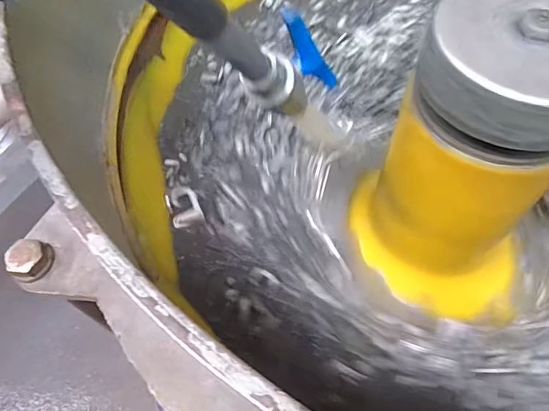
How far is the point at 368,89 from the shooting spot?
25.30 inches

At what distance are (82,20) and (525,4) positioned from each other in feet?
1.20

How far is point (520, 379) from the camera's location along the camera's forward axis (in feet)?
1.22

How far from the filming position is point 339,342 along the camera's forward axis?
0.39 metres

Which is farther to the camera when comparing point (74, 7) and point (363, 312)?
point (363, 312)

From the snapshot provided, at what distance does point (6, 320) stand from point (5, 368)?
0.16 metres

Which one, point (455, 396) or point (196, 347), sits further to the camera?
point (455, 396)

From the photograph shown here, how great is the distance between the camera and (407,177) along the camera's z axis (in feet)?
1.63

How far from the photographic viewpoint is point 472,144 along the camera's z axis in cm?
37.2

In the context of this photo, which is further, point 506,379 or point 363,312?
point 363,312

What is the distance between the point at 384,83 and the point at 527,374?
420 millimetres

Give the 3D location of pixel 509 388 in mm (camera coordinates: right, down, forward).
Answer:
(189, 147, 365)

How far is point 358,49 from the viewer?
0.61 m

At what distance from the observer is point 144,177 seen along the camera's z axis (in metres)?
0.41

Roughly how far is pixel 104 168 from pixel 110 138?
1.60 inches

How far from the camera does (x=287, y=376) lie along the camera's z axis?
351mm

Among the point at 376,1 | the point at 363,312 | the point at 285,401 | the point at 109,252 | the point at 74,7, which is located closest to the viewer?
the point at 285,401

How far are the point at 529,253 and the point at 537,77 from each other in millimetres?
390

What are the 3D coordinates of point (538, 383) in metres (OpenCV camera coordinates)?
(0.213, 0.144, 0.367)

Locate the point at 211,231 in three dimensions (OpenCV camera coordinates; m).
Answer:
(-0.061, 0.025, 0.432)

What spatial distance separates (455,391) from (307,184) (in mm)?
312

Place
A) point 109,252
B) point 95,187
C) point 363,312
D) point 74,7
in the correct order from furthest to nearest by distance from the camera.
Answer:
point 363,312, point 74,7, point 95,187, point 109,252

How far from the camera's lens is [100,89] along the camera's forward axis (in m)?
0.37
